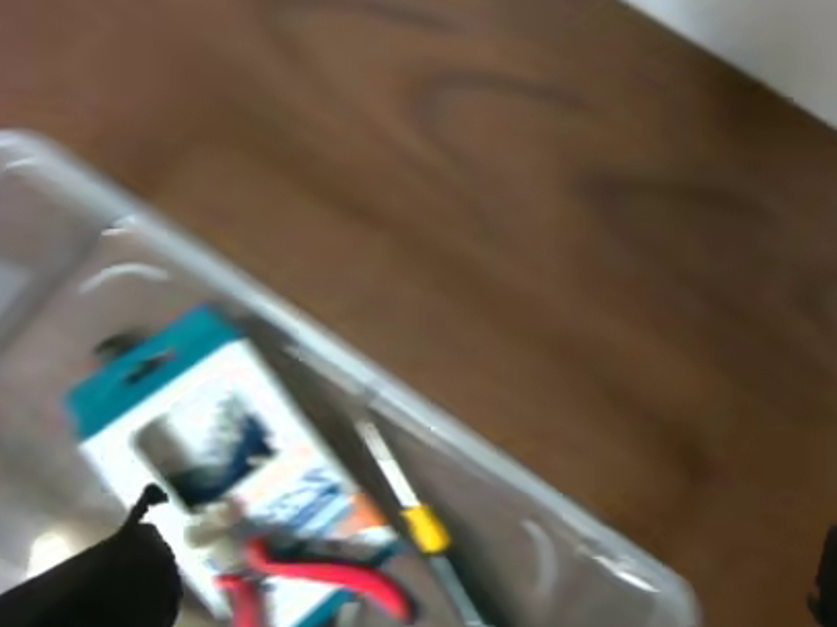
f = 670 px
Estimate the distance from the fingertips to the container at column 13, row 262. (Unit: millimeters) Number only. 295
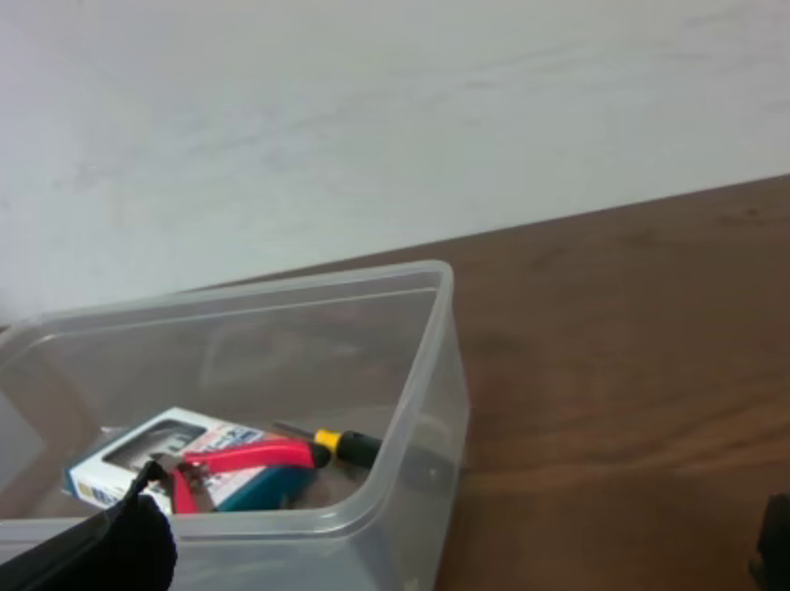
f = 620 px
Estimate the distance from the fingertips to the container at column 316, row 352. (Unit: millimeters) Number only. 320
